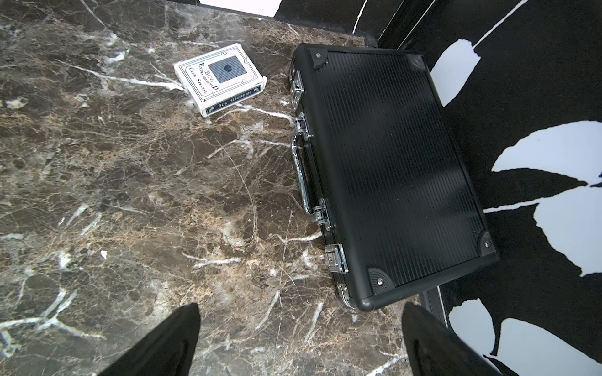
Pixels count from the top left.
- What depth would a depth sensor at the camera report for the point at (295, 305)?
- approximately 23.8 cm
- At what distance from the camera does the point at (105, 66) appear?
- approximately 25.6 cm
- between the point at (266, 27) and the point at (71, 126) which is further from camera
- the point at (266, 27)
